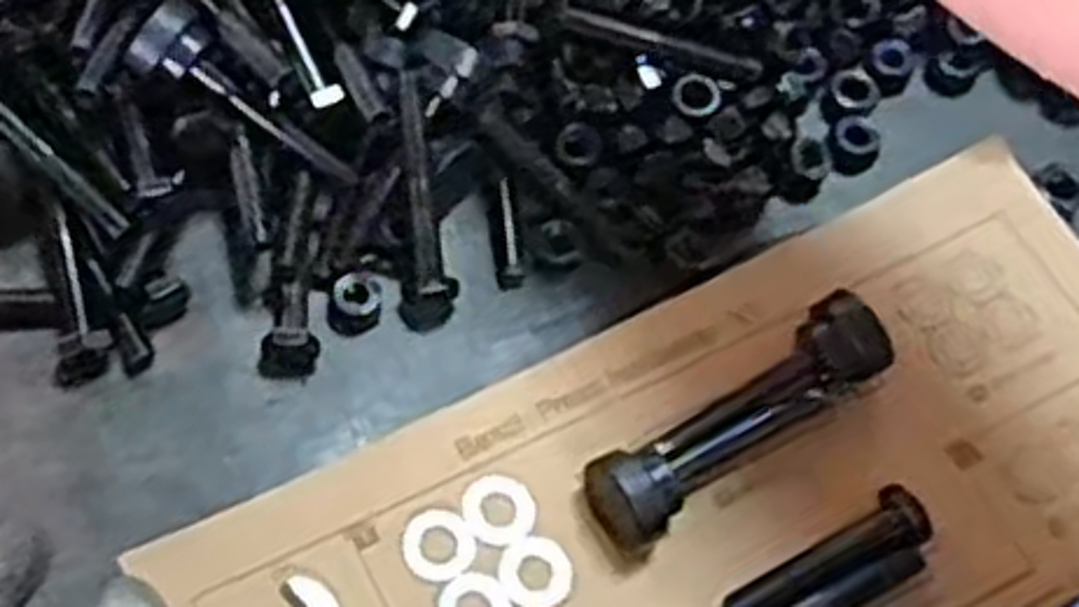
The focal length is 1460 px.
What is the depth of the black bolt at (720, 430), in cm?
41.2
